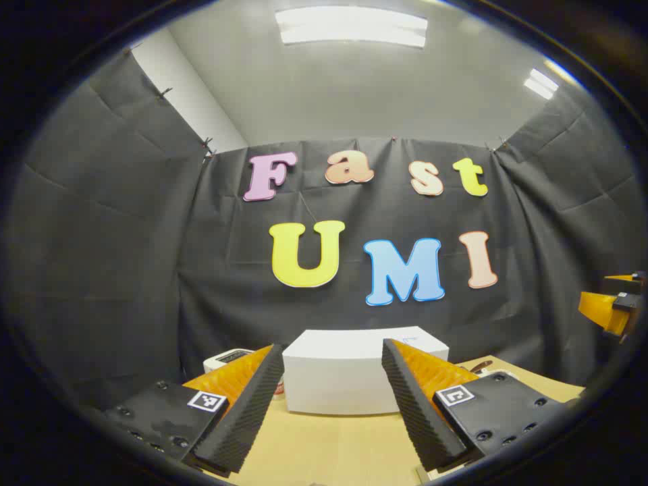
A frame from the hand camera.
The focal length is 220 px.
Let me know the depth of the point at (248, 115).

219.8 centimetres.

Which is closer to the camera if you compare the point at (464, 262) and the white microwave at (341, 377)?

The white microwave at (341, 377).

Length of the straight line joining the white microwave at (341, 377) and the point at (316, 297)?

47.3 centimetres.

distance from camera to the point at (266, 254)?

95.4 centimetres.

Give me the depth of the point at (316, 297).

88.3 centimetres.

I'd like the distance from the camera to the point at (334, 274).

90.2 centimetres.

